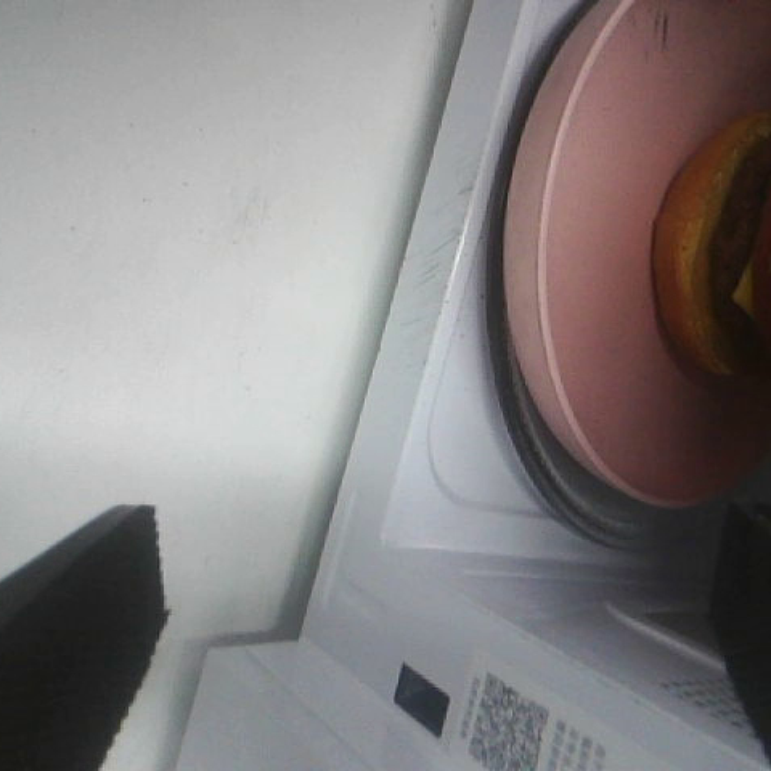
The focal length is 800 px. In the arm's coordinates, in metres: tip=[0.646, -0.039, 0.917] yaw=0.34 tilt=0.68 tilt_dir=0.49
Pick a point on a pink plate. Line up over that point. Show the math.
Pink plate: pixel (648, 76)
Going straight down, the gripper lands at: (89, 340)
Gap right in the picture ≈ 0.193 m
Gap up in the picture ≈ 0.083 m
Picture right, in the arm's axes = (cos(yaw), sin(yaw)) = (cos(0.34), sin(0.34)) = (0.943, 0.333)
Picture up, in the arm's axes = (-sin(yaw), cos(yaw)) = (-0.333, 0.943)
Move = gap right × picture right + gap up × picture up = 0.193 × (0.943, 0.333) + 0.083 × (-0.333, 0.943) = (0.154, 0.143) m
Target = tip + move = (0.646, -0.039) + (0.154, 0.143) = (0.800, 0.104) m
Length of the move = √(0.154² + 0.143²) = 0.210 m
Lined up before moving (within 0.02 m)? 0.210 ≥ 0.02, so no
